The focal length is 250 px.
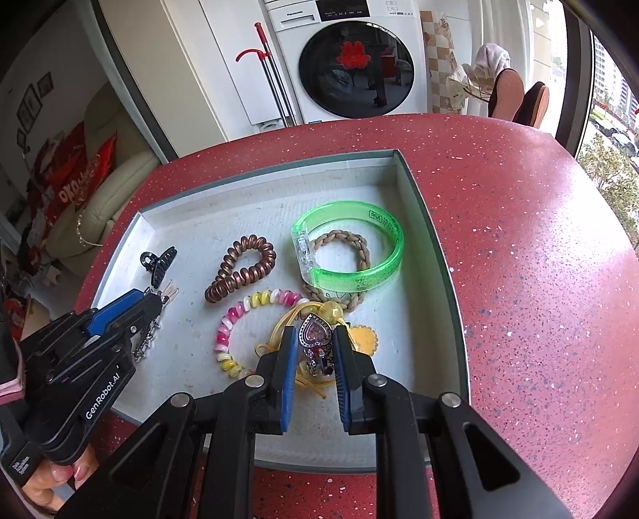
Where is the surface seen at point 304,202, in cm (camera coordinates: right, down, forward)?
(-0.8, -6.3, 21.3)

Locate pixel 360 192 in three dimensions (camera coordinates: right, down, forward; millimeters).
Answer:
(41, -71, 205)

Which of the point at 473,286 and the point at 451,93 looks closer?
the point at 473,286

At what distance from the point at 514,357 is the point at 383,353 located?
87 millimetres

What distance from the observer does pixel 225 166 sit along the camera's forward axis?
0.306m

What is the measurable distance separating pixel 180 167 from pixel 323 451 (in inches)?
17.89

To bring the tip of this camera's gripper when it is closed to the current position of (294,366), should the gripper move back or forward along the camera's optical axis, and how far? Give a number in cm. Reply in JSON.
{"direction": "back", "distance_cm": 3.4}

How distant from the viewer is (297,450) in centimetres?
10.9

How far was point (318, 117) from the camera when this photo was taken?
100.7 centimetres

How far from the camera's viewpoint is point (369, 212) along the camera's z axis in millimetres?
175

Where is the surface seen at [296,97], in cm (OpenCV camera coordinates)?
(-7.4, -80.5, 91.6)

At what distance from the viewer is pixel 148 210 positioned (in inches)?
9.34

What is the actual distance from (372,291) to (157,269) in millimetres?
186

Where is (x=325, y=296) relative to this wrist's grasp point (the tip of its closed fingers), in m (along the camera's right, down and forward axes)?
(0.006, -0.022, 0.017)

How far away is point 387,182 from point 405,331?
13.3 centimetres

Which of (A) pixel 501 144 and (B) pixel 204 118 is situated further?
(B) pixel 204 118

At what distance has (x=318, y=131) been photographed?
300mm

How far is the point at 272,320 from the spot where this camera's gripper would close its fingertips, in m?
0.037

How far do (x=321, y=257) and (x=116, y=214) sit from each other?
0.989 m

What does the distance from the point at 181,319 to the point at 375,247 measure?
0.520 ft

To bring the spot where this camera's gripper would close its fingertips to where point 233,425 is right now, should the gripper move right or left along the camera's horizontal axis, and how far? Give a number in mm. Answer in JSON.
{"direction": "left", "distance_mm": 23}

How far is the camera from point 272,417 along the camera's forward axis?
65 millimetres

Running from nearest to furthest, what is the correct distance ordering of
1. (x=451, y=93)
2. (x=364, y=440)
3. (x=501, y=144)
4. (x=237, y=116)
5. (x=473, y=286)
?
(x=364, y=440) → (x=473, y=286) → (x=501, y=144) → (x=451, y=93) → (x=237, y=116)

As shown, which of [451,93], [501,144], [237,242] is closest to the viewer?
[237,242]

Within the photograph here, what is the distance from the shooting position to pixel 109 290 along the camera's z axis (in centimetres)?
19.2

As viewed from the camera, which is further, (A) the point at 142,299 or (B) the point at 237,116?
(B) the point at 237,116

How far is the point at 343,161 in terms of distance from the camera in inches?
7.54
